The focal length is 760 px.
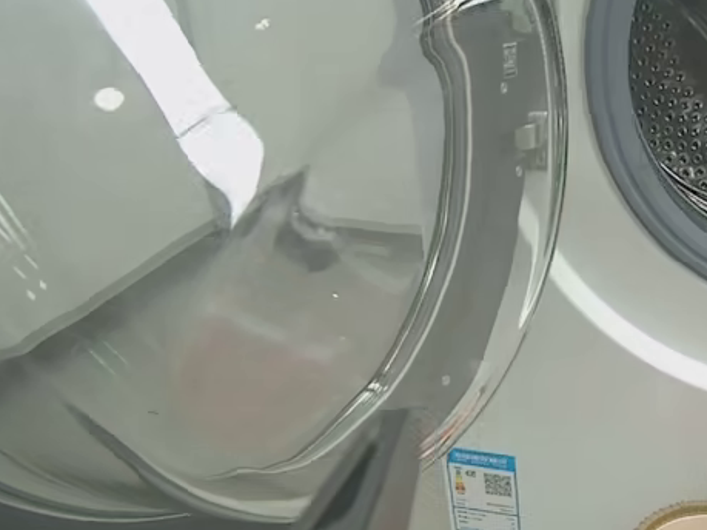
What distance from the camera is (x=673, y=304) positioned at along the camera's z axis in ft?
1.65

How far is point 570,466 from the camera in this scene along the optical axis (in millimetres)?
580

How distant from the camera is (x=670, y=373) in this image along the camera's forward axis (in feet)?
1.70

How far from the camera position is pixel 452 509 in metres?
0.66

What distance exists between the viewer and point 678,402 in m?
0.52

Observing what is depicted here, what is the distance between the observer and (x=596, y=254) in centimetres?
51.4

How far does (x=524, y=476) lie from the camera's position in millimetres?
601

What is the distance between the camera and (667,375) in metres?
0.52

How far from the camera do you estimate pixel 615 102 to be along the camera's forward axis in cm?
47.3
